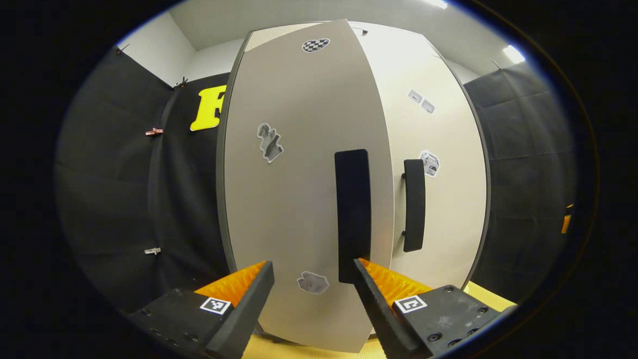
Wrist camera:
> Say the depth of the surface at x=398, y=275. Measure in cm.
That's 10.8 centimetres.
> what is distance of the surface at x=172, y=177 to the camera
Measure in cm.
I'd estimate 65.9 centimetres.
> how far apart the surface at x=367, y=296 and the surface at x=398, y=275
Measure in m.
About 0.032 metres, straight-line.
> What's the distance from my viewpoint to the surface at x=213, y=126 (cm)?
Estimated at 73.1 centimetres.
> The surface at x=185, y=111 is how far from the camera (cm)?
Roughly 69.5 centimetres.
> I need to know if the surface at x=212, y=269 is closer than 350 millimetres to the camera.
no
